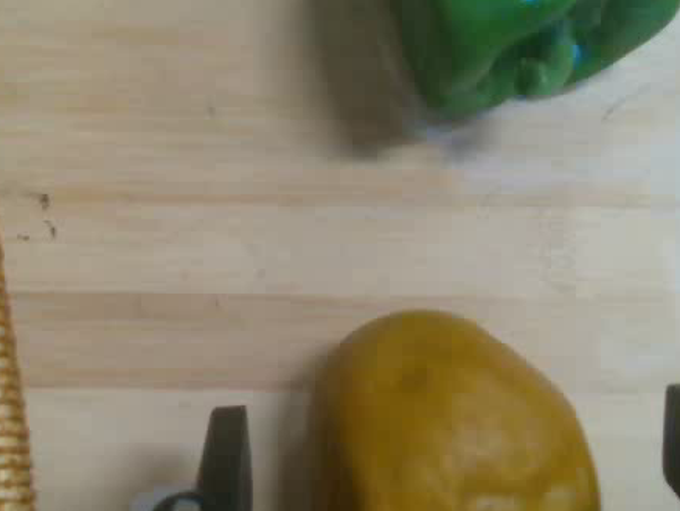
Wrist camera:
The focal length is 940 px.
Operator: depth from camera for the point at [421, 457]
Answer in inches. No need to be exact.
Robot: 7 in
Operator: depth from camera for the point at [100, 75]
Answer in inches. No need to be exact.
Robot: 10 in
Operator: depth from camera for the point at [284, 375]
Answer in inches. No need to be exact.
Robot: 9 in
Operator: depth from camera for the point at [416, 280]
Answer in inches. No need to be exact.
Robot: 10 in
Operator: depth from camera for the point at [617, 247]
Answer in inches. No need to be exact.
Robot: 10 in
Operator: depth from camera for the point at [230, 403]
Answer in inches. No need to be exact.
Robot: 9 in
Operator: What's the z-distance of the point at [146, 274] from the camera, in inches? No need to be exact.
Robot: 9 in
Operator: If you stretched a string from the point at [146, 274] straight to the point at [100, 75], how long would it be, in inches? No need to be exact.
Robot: 2 in
